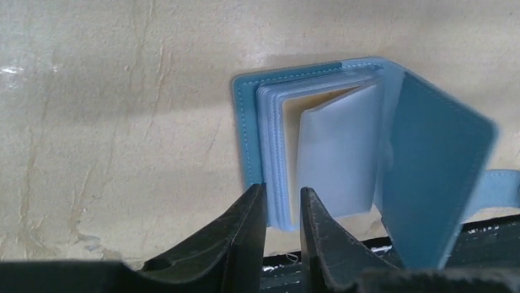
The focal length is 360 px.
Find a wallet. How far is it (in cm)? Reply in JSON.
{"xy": [352, 130], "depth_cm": 19.0}
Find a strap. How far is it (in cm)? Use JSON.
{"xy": [506, 185], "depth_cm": 18.9}
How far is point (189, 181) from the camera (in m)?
0.201
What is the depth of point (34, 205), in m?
0.180
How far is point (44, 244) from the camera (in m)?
0.192
